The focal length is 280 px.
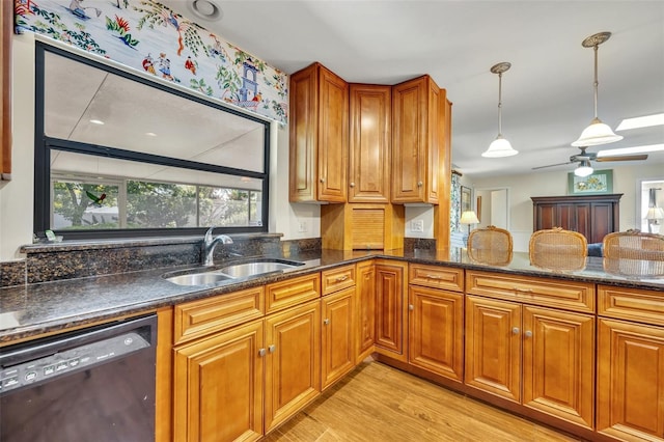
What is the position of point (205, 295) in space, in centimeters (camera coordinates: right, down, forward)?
(-51, 30, 113)

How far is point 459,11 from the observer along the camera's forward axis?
1594 millimetres

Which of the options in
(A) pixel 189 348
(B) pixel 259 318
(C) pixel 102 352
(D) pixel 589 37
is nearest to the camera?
(C) pixel 102 352

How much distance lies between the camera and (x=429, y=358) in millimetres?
1999

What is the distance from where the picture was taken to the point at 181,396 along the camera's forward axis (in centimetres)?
108

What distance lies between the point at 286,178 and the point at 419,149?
1.16m

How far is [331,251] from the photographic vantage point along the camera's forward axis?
8.06 feet

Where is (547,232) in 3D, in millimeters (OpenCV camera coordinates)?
(1713, 95, 2219)

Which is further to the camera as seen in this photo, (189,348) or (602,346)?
(602,346)

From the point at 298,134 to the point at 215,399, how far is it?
6.23 ft

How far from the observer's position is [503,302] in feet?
5.56

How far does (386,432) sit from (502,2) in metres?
2.45

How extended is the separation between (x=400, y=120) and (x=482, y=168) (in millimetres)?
4716

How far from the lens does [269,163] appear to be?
2346 millimetres

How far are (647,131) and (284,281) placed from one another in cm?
509

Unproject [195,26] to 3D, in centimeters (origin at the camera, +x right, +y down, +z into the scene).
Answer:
(-85, -121, 174)

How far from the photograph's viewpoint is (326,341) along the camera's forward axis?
1.79 meters

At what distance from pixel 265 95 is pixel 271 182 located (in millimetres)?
668

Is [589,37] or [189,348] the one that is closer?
[189,348]

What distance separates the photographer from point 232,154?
225 cm

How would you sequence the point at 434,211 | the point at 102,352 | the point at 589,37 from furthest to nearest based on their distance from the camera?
the point at 434,211
the point at 589,37
the point at 102,352

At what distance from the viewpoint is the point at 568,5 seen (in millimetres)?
1548

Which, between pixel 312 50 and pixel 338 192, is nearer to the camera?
pixel 312 50
